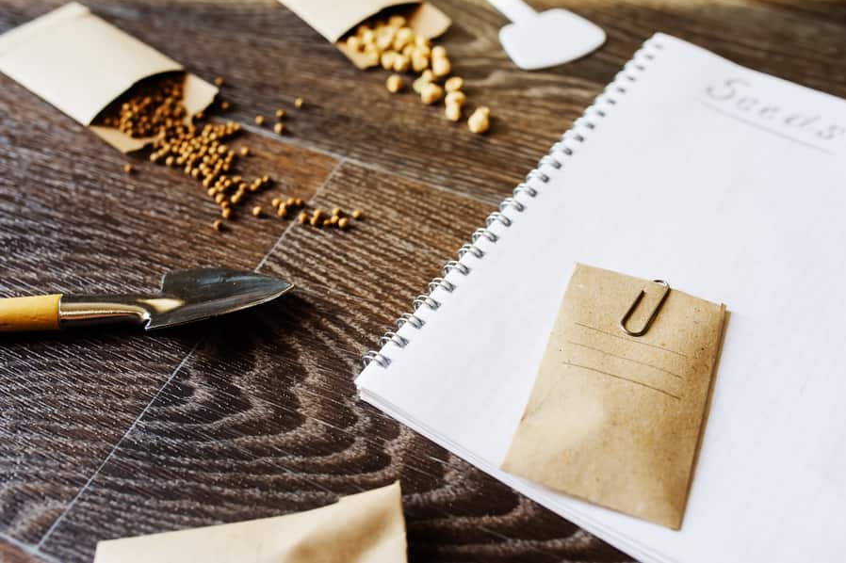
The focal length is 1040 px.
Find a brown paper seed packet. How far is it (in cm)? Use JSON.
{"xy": [621, 396], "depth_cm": 45.4}
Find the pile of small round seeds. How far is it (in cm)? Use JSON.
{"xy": [202, 148], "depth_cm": 56.5}
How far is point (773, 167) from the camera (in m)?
0.547
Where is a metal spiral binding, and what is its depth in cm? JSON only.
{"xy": [518, 199], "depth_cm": 53.0}
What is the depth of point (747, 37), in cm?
64.0
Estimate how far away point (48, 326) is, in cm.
48.0
